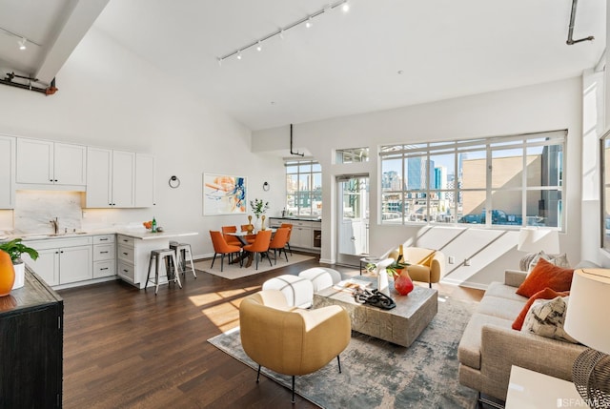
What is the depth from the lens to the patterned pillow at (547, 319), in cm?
186.7
